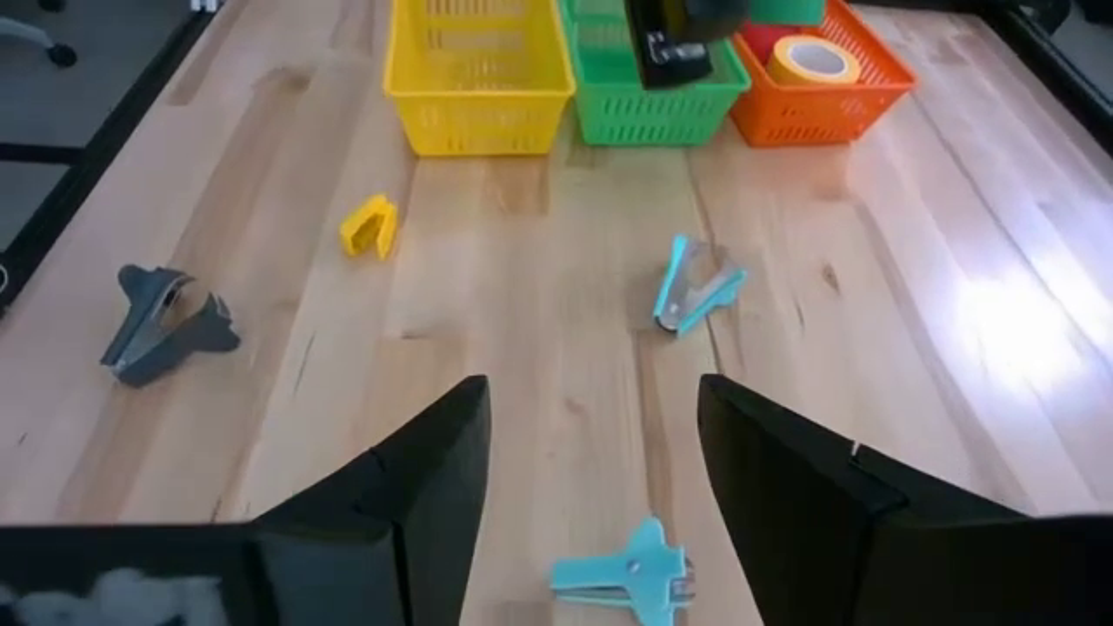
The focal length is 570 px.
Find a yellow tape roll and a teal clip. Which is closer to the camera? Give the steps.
Yellow tape roll: pixel (809, 61), depth ≈ 38.7 cm
Teal clip: pixel (689, 298), depth ≈ 30.6 cm
Compare the depths: 30.6 < 38.7
Answer: teal clip
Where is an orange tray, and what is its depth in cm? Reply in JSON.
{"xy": [813, 113], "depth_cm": 38.1}
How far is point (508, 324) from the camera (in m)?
0.30
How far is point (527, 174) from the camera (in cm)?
36.9
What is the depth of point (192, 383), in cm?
26.4
